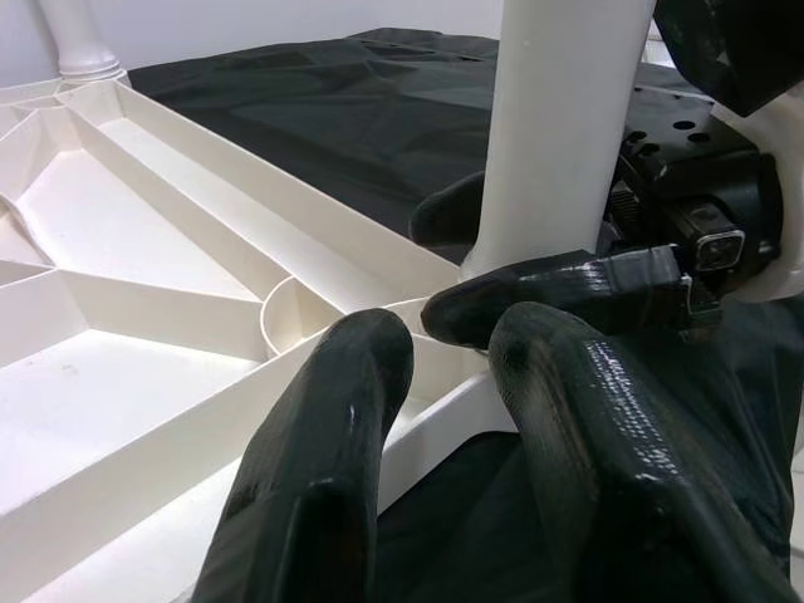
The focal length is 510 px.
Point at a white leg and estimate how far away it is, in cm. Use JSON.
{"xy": [570, 53], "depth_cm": 10.9}
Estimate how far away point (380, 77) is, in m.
0.548
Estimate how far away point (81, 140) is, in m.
0.363
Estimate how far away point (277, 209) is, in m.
0.275
